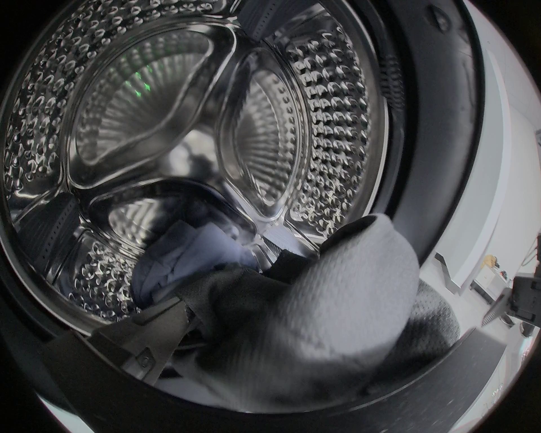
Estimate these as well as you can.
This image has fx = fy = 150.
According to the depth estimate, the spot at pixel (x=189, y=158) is 21.3cm from the camera.
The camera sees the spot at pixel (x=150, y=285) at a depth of 18.2cm.
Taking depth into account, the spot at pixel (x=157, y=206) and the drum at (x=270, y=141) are 27.1cm apart.
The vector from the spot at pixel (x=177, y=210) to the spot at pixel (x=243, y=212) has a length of 14.0cm.
